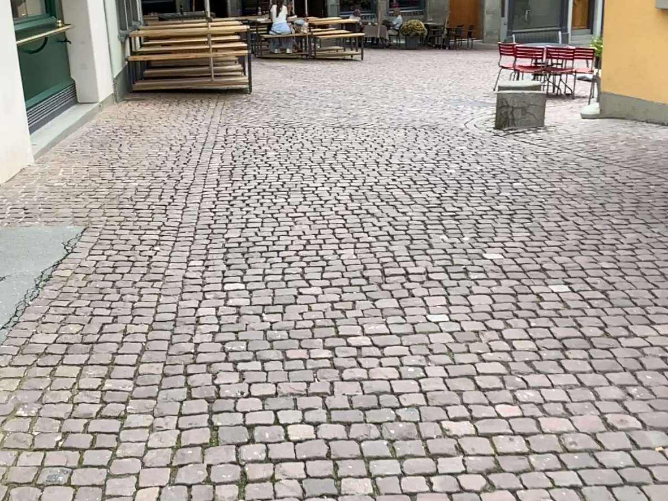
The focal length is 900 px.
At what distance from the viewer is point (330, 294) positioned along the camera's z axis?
4282 mm

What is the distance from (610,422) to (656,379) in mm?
417

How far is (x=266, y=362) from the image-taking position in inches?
140

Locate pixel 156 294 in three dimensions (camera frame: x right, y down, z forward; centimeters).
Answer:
(-86, 21, 430)

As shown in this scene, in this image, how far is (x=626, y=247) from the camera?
4934mm

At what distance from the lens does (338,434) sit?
3.00 meters

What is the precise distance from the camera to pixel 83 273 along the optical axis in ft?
15.0

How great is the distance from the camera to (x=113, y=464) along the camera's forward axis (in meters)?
2.82

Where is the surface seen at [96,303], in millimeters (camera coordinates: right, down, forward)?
(-1119, 250, 4185)

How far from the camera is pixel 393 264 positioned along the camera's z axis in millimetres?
4688

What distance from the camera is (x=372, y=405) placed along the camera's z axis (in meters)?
3.20

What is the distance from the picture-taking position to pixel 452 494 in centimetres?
266

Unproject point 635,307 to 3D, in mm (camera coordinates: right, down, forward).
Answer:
(1322, 252, 4096)

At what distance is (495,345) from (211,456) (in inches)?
53.3
